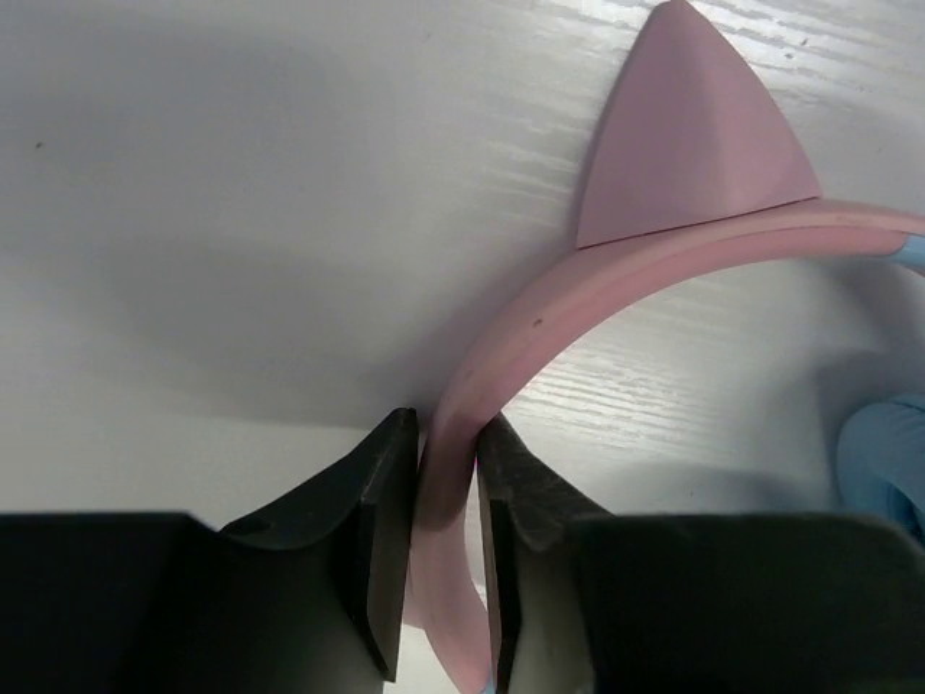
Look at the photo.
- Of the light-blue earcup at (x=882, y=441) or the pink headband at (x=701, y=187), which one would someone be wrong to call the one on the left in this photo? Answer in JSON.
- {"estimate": "the light-blue earcup"}
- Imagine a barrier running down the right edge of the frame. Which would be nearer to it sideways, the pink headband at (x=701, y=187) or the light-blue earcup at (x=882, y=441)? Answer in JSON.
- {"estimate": "the light-blue earcup"}
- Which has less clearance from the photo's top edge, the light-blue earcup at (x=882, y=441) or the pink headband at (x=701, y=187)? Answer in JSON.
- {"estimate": "the pink headband"}
